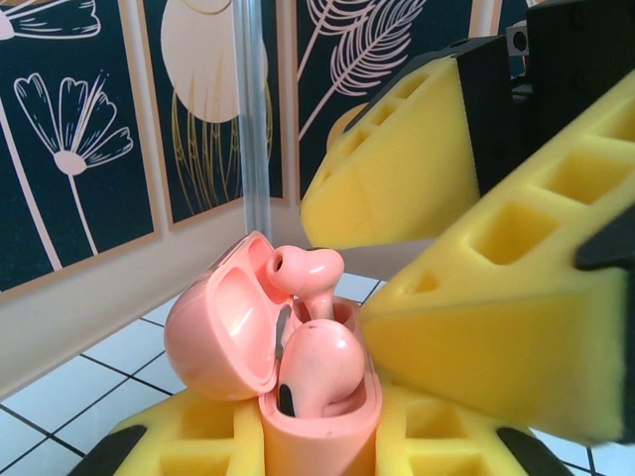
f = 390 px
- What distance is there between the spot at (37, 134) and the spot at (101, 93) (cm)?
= 10.7
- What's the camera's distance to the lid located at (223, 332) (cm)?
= 7.0
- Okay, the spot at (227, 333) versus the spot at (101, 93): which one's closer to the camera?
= spot at (227, 333)
